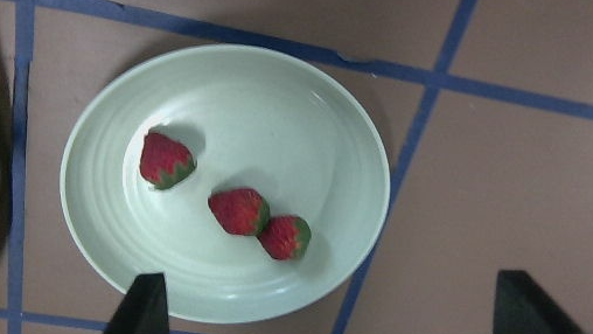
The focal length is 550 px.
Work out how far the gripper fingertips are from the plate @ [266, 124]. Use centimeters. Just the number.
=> 18.5
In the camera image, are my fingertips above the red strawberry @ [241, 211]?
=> no
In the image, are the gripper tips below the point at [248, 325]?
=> no
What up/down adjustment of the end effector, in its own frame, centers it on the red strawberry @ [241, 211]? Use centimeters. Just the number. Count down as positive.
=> 3.3
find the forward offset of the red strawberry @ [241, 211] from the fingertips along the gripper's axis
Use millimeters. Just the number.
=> 171
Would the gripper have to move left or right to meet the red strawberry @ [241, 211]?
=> left
